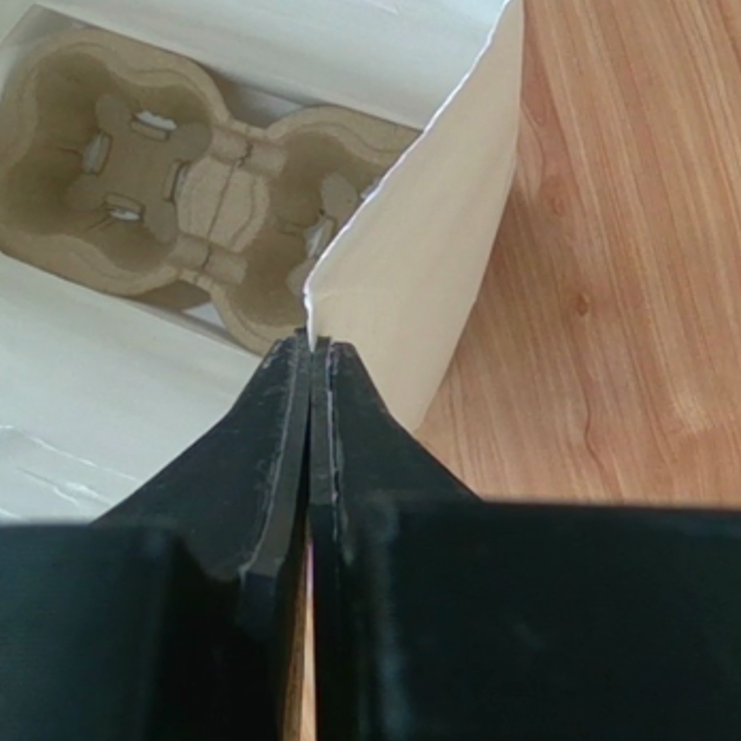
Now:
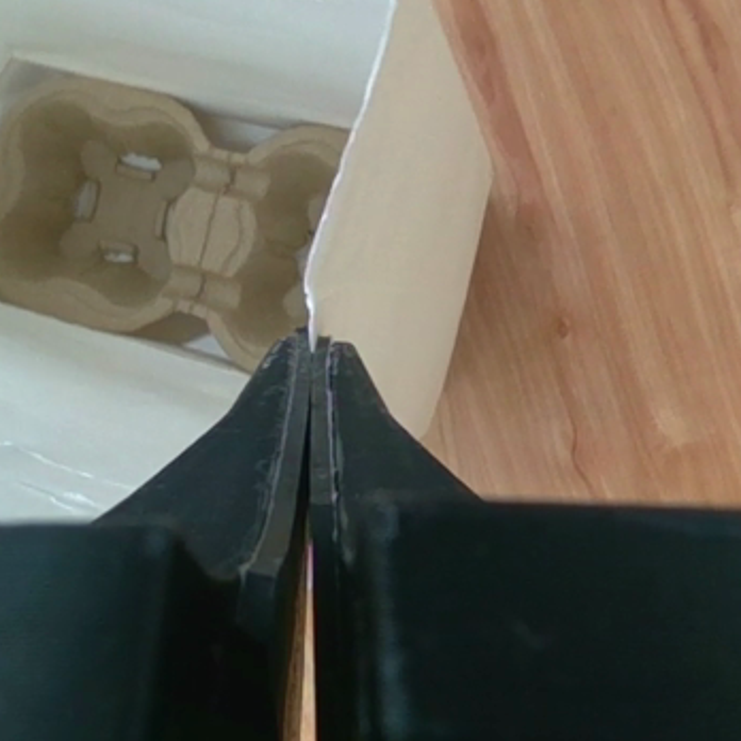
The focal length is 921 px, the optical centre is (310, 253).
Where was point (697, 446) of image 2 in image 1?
[715, 432]
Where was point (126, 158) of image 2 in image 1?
[141, 116]
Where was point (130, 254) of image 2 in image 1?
[137, 213]
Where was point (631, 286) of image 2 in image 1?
[656, 265]
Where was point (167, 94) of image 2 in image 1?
[189, 58]
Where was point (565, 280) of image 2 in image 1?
[587, 255]
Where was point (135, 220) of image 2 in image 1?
[146, 178]
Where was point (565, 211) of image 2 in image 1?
[591, 184]
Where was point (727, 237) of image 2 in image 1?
out of view
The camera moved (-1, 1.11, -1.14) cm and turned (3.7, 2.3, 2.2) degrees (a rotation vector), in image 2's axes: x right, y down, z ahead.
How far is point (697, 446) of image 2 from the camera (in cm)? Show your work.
Same point in image 1: (715, 432)
Lens distortion: small
Without the rotation = (715, 432) rotated by (-3.7, -2.3, -2.2) degrees = (685, 476)
Disparity in y = 476 - 446 = 30 px
Pixels from centre = 476 - 253 = 223 px
Depth = (focal length * move down - pixels from centre * move ahead) / disparity = (921 * 1.11 - 223 * (-1.14)) / 30 = (1022.31 - (-254.22)) / 30 = 1276.53 / 30 = 42.6 cm
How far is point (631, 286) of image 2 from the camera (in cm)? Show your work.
Same point in image 1: (656, 265)
Lens distortion: small
Without the rotation = (656, 265) rotated by (-3.7, -2.3, -2.2) degrees = (617, 312)
Disparity in y = 312 - 286 = 26 px
Pixels from centre = 312 - 253 = 59 px
Depth = (focal length * move down - pixels from centre * move ahead) / disparity = (921 * 1.11 - 59 * (-1.14)) / 26 = (1022.31 - (-67.26)) / 26 = 1089.57 / 26 = 41.9 cm
